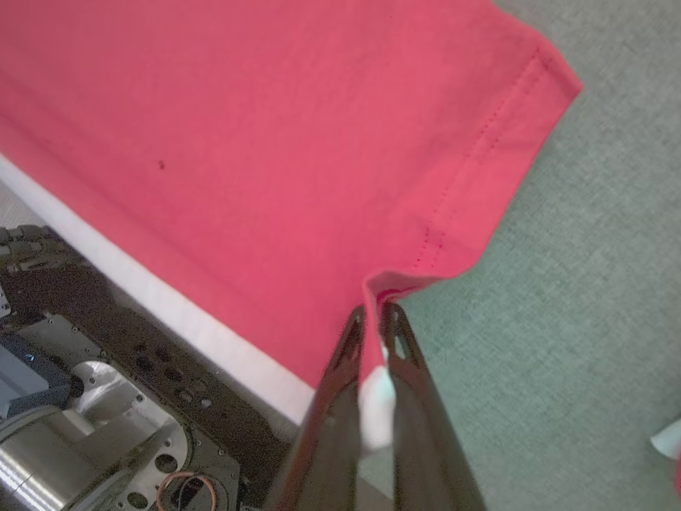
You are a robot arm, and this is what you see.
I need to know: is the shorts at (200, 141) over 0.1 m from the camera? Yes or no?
yes
